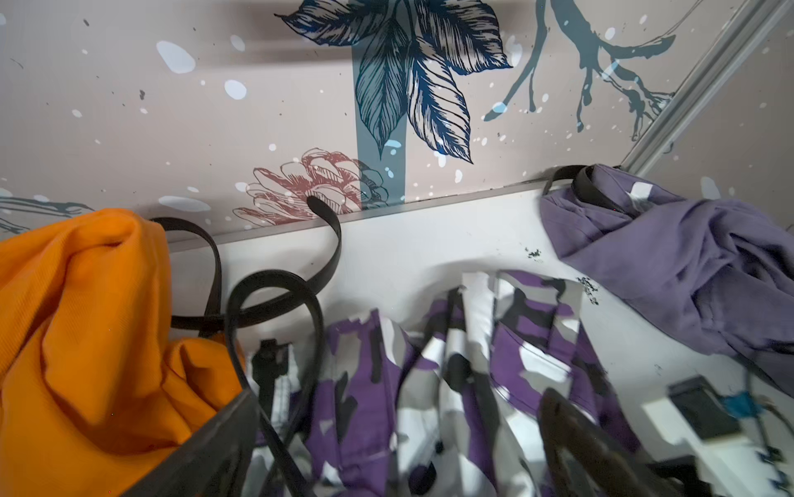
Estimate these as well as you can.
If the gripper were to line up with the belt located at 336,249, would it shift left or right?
left
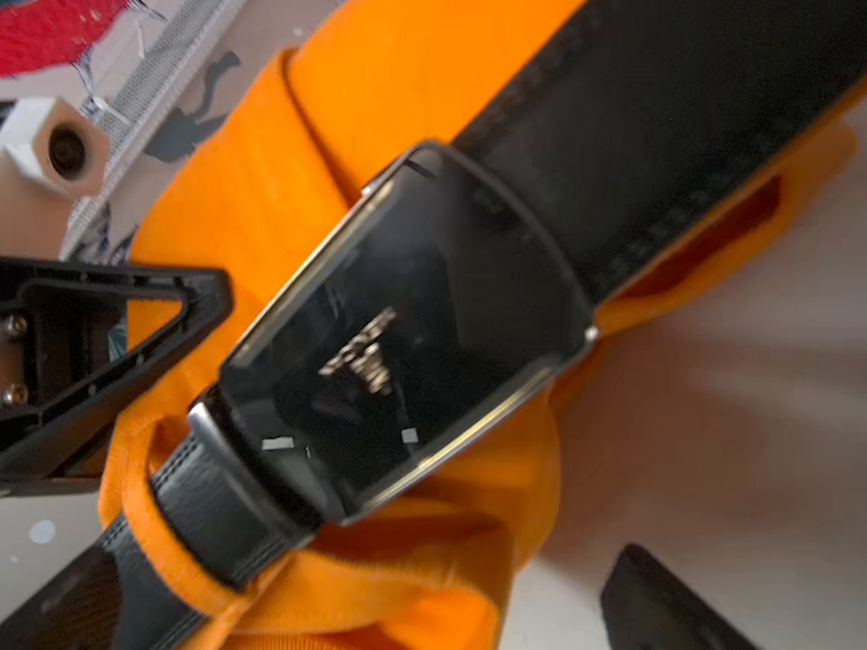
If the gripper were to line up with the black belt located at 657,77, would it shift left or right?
right
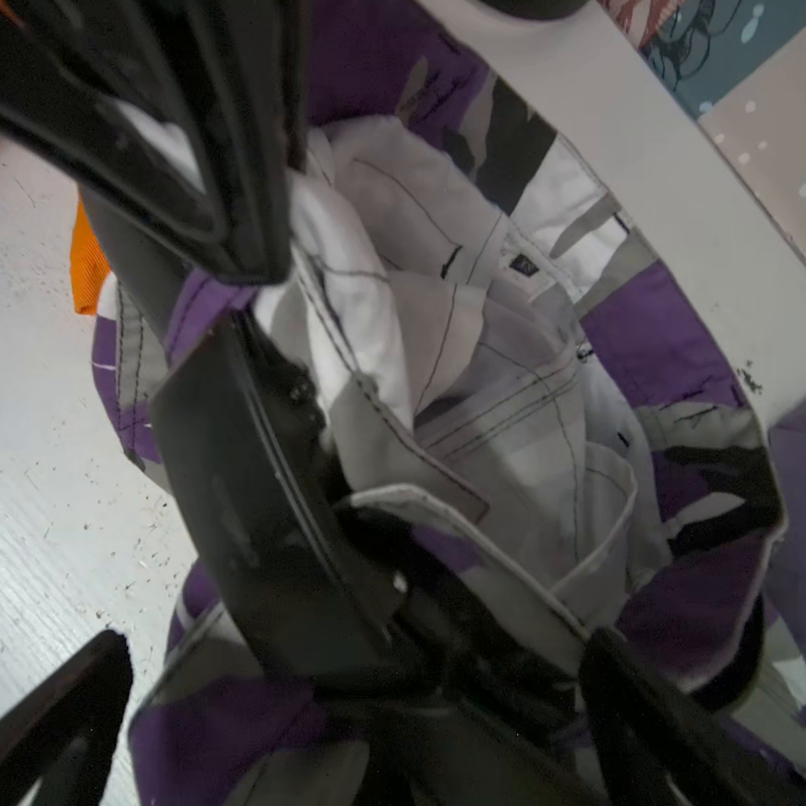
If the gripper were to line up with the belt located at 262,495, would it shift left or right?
left
